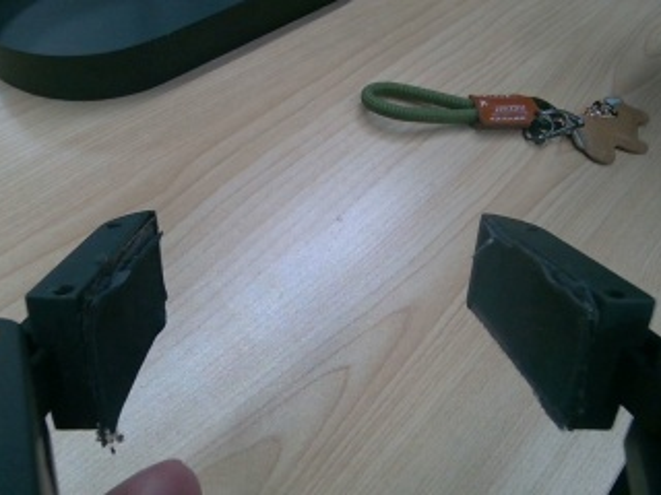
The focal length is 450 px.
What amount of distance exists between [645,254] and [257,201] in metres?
0.20

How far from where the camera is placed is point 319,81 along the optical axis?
0.27 meters

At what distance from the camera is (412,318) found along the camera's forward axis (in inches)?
7.96

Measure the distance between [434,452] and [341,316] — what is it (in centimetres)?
6.4

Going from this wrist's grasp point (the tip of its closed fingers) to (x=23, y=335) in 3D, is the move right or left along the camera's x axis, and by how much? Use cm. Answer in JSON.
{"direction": "left", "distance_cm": 4.5}

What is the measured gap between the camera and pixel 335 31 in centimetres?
29.5

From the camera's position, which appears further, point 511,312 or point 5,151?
point 5,151

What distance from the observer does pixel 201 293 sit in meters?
0.19

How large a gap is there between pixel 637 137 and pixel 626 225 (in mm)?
70

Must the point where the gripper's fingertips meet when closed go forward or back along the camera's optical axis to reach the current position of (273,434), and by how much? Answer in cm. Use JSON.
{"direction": "forward", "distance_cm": 6.2}

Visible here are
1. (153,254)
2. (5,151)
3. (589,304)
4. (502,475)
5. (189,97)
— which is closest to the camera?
(589,304)

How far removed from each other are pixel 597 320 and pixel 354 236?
149 mm

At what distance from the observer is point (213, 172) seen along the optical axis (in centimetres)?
22.6

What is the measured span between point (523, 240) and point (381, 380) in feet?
0.36

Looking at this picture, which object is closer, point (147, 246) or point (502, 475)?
point (147, 246)

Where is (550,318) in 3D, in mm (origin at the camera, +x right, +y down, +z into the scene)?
(39, 13, 83)

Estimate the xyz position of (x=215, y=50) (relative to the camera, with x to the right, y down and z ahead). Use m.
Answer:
(-0.069, -0.118, 0.262)

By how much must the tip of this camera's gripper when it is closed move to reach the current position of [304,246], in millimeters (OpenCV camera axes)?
(-7, 4, 104)

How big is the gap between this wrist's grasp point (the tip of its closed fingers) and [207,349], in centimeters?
9.8

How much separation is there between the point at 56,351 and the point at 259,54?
9.68 inches

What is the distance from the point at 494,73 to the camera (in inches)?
11.65

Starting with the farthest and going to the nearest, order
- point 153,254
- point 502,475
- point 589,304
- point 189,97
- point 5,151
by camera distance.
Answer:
point 189,97 → point 5,151 → point 502,475 → point 153,254 → point 589,304

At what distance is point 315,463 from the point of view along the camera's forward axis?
167 millimetres

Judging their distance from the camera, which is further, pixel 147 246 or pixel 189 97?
pixel 189 97

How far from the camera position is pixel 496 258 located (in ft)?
0.32

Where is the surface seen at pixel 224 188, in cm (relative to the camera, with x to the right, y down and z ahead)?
(-5.4, -2.9, 22.1)

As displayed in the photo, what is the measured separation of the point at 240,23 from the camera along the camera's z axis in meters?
0.26
